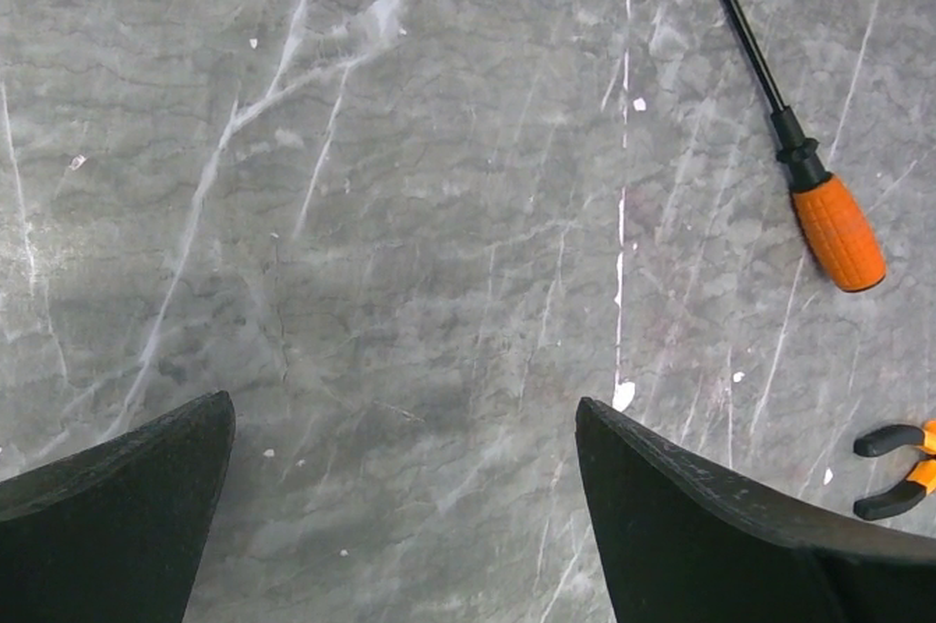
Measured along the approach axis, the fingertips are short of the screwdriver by 6 inches.
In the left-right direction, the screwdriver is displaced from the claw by 8 inches to the right.
